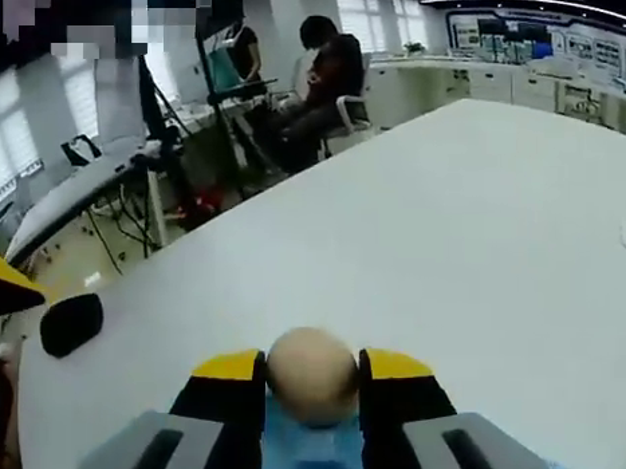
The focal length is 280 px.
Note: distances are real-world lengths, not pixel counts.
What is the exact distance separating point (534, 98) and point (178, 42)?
4454mm

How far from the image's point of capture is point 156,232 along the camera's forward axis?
159.0 cm

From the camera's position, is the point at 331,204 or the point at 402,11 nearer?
the point at 331,204

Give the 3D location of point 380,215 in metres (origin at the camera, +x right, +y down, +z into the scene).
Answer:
(0.073, -0.021, 0.304)

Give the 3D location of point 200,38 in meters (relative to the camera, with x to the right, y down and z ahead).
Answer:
(-0.626, -1.076, 1.199)

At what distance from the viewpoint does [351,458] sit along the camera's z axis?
0.307ft

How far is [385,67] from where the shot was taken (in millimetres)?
2544

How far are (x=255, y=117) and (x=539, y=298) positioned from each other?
1.927 metres

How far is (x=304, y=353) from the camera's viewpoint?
0.337ft

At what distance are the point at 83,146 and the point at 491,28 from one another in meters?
6.487

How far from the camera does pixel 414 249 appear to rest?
246mm

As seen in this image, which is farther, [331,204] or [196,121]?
[196,121]

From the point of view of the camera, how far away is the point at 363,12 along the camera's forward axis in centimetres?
452.9

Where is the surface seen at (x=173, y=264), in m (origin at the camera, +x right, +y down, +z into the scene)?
(-0.163, 0.037, 0.304)

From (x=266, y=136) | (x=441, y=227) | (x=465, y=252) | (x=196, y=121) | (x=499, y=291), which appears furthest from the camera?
(x=266, y=136)

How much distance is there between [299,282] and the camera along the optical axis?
24.3cm

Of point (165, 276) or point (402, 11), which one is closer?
point (165, 276)

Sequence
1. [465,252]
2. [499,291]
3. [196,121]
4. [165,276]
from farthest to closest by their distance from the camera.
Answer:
[196,121], [165,276], [465,252], [499,291]

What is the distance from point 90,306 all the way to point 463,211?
1.382 ft

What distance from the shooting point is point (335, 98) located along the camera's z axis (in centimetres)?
158.9

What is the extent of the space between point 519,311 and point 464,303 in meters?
0.045

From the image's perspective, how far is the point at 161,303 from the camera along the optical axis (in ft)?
0.822

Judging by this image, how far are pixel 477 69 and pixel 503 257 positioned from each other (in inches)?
99.20
